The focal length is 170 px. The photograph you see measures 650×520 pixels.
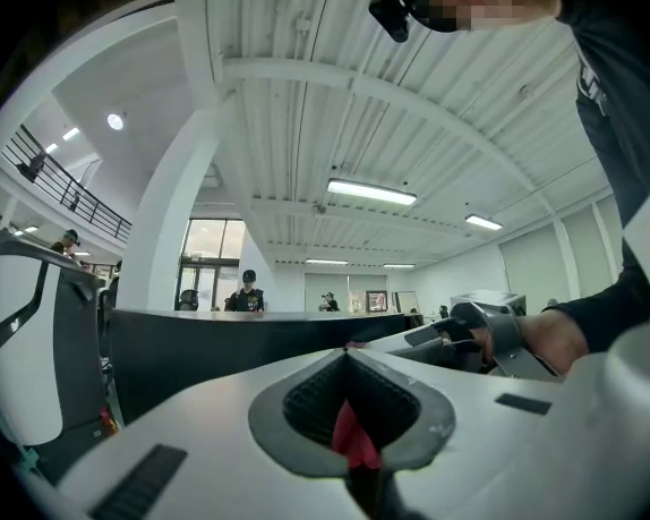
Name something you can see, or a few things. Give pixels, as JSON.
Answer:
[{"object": "cloth", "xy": [357, 431]}, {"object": "fridge", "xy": [191, 355]}]

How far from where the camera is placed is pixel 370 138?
160.1 centimetres

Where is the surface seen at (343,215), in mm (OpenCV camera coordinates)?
(309, -749, 2835)

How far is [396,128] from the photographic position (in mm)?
1437

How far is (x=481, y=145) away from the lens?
1228 mm

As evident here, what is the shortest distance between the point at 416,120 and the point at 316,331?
2.07m

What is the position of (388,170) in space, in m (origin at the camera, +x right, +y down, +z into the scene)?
(0.819, -1.187, 2.017)

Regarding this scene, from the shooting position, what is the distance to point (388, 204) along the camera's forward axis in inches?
108.10

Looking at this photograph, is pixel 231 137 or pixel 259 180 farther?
pixel 259 180

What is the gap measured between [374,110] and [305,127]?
70.0 centimetres

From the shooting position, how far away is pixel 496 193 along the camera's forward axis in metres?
2.02

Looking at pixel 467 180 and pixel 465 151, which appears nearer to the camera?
pixel 465 151

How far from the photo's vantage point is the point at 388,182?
225.3 centimetres

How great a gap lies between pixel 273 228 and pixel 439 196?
3.25 meters

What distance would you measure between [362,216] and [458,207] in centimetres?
184.1

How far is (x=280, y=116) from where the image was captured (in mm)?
1384

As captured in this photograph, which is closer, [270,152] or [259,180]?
[270,152]

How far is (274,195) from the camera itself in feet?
8.60
